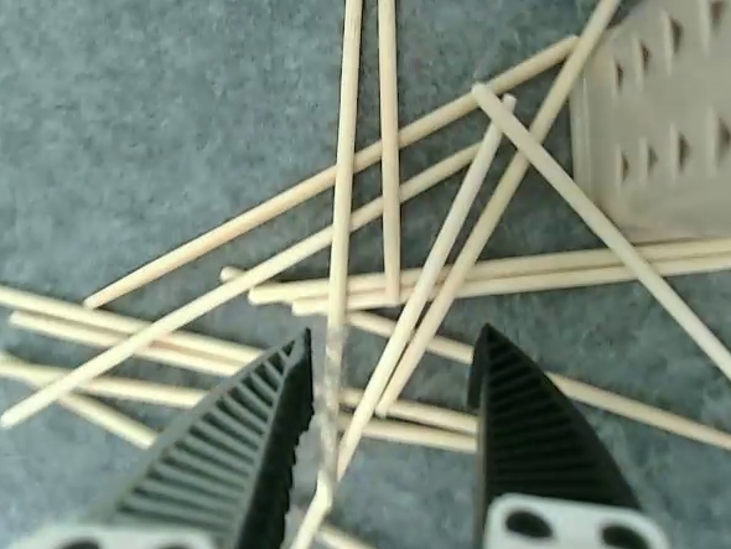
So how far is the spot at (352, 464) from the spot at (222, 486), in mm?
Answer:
106
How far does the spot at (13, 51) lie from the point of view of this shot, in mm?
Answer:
180
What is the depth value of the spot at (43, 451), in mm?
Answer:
190
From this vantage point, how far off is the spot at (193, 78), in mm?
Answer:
180
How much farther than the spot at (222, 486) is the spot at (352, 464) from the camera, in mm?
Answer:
100
